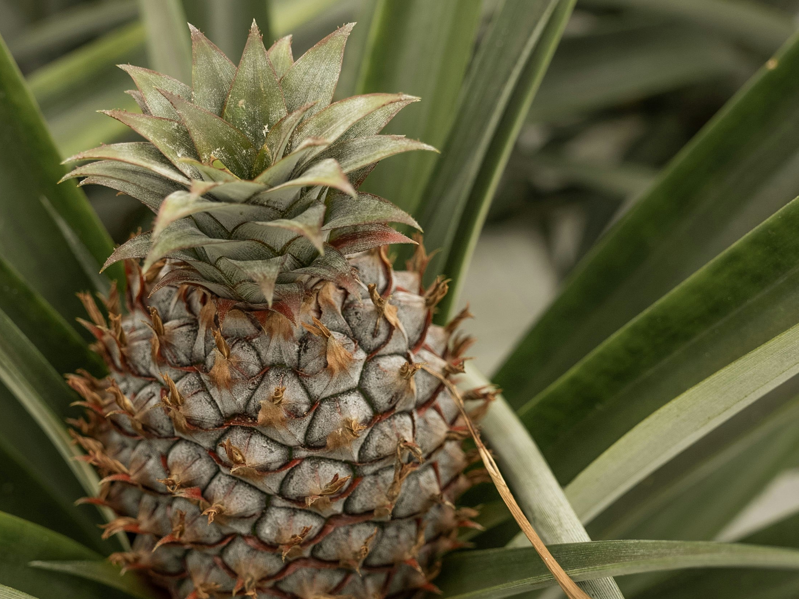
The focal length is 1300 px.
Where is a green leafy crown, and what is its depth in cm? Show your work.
Pixel: (253, 170)
Edge pixels: (75, 168), (430, 149)
Apparent span = sqrt((430 - 75)^2 + (168 - 149)^2) = 356 px
True span ≈ 10.1 cm
Distance from the camera = focal length * true span / apparent span = 1300 * 10.1 / 356 = 36.9 cm
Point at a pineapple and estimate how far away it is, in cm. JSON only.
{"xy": [273, 365], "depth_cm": 37.8}
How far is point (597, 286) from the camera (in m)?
0.475
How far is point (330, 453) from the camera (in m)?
0.382
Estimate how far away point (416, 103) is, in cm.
47.2
